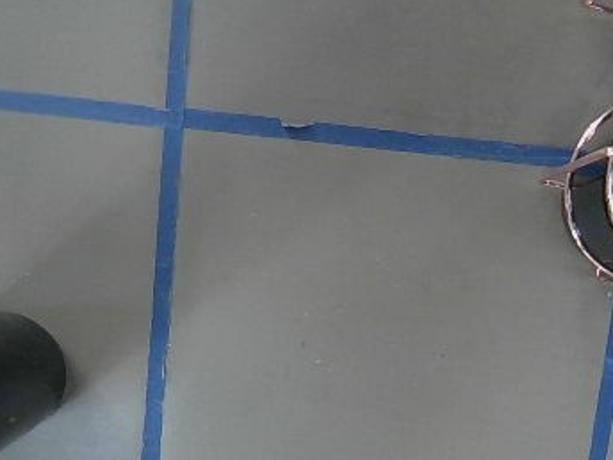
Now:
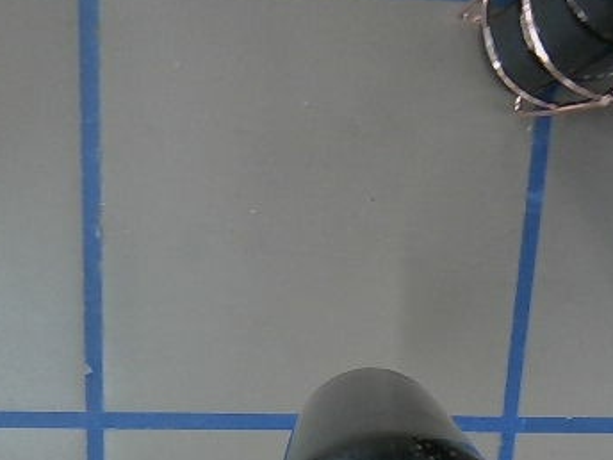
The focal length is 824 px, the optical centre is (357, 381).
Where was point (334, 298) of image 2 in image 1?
[395, 453]
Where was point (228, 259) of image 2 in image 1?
[291, 407]
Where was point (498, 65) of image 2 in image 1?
[578, 234]
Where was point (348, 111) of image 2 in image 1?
[422, 268]
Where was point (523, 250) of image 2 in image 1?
[597, 416]
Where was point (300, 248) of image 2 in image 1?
[364, 401]
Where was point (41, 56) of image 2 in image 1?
[125, 202]
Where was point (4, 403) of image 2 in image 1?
out of view
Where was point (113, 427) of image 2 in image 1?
out of view
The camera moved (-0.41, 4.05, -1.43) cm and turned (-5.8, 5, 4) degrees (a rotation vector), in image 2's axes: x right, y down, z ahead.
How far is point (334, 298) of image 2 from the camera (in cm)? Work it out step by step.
Same point in image 1: (395, 453)
Lens distortion: small
With the camera's turn undone = (395, 453) rotated by (5.8, -5, -4) degrees = (325, 369)
Shift in y = 369 - 298 = 71 px
Pixels from centre = 369 - 381 = -12 px
Depth = (focal length · move down - pixels from centre · move ahead) / shift = (824 · 4.05 - (-12) · (-1.43)) / 71 = (3337.2 - 17.16) / 71 = 3320.04 / 71 = 46.8 cm
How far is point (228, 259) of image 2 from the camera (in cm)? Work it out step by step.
Same point in image 1: (291, 407)
Lens distortion: small
With the camera's turn undone = (291, 407) rotated by (5.8, -5, -4) degrees = (217, 330)
Shift in y = 330 - 259 = 71 px
Pixels from centre = 330 - 381 = -51 px
Depth = (focal length · move down - pixels from centre · move ahead) / shift = (824 · 4.05 - (-51) · (-1.43)) / 71 = (3337.2 - 72.93) / 71 = 3264.27 / 71 = 46.0 cm
